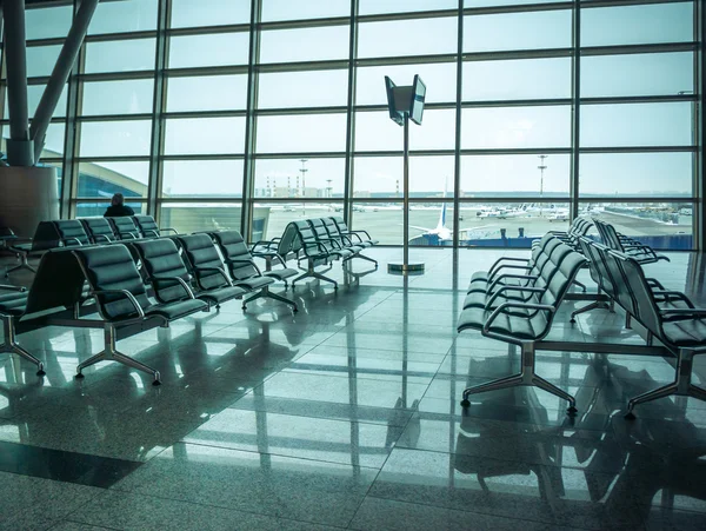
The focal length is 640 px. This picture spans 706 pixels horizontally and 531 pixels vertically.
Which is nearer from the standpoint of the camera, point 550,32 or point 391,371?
point 391,371

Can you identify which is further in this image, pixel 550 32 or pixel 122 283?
pixel 550 32

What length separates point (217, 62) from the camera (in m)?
12.6

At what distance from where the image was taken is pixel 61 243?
8219 millimetres

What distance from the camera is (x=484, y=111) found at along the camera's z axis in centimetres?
1161

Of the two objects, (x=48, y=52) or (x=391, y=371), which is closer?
(x=391, y=371)

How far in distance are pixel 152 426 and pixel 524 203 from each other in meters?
9.68

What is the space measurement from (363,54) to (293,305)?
302 inches

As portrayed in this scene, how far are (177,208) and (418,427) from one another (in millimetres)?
11051

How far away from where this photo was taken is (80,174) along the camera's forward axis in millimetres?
13414

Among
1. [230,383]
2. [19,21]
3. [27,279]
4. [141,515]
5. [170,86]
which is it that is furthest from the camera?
[170,86]

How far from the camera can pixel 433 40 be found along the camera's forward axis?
11812 mm

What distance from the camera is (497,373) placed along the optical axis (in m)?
3.75

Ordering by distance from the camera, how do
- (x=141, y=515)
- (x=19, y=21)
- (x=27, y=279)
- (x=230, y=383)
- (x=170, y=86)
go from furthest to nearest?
(x=170, y=86)
(x=19, y=21)
(x=27, y=279)
(x=230, y=383)
(x=141, y=515)

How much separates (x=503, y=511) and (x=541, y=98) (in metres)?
10.4

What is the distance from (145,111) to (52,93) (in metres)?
1.91

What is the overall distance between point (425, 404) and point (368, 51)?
33.0 ft

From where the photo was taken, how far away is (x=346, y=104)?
1204 cm

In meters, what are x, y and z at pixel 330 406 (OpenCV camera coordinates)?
(-0.11, 0.70, 3.17)

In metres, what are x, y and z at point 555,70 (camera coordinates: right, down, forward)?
(3.63, -3.50, 11.39)

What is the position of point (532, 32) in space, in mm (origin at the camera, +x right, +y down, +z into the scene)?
(3231, -4195, 11453)

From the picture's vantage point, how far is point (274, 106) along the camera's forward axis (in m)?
12.4

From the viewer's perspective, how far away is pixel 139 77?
42.5ft
